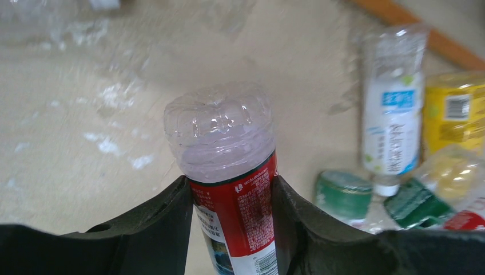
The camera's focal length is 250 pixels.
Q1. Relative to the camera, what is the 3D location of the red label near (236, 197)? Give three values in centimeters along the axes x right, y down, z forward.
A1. (-0.5, 3.0, 12.9)

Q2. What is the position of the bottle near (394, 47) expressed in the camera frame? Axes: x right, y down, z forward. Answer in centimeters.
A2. (15.9, -9.9, 26.0)

